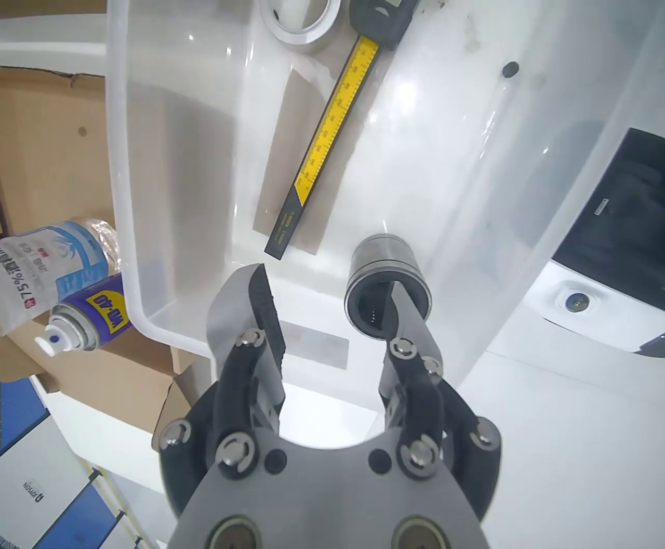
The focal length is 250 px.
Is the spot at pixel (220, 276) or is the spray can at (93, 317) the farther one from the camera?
spot at pixel (220, 276)
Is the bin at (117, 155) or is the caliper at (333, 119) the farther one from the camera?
caliper
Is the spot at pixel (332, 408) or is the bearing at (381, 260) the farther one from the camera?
spot at pixel (332, 408)
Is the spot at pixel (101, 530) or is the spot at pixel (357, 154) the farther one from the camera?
spot at pixel (101, 530)
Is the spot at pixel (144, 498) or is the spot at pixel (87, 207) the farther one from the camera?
spot at pixel (144, 498)
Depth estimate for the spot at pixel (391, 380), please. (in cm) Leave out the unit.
8.7
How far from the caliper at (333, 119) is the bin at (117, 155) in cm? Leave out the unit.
12.5
